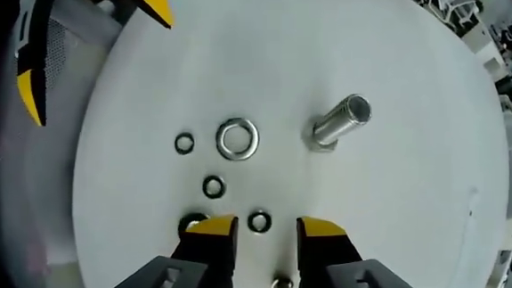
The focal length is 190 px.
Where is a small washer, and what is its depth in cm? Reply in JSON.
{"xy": [259, 221], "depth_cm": 13.8}
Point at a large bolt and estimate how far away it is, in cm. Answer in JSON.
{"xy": [337, 123], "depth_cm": 10.9}
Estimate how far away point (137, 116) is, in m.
0.15
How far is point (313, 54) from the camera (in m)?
0.18
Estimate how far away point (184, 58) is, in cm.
16.9
